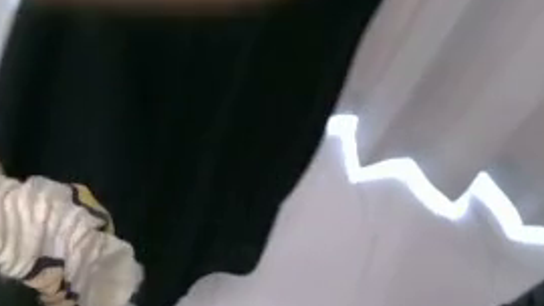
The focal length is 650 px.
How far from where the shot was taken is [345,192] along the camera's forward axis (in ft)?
4.368

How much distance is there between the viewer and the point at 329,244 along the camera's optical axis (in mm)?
1256

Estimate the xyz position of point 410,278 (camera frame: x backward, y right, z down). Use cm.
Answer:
(-126.3, 27.4, 25.0)

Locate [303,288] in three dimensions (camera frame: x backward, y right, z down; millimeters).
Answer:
(-1189, 59, 253)

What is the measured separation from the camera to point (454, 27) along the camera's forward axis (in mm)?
1190

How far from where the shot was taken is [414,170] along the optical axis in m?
1.410

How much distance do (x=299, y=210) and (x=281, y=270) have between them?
0.140 metres

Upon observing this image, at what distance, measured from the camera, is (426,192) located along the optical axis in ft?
4.540

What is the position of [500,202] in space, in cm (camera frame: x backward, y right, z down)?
(-143.8, 51.2, 11.1)

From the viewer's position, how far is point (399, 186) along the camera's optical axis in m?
1.378

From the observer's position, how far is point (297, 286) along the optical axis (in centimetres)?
118.8

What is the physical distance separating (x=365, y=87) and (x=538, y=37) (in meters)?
0.364

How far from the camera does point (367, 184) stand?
1358 mm

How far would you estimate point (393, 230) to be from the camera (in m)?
1.312
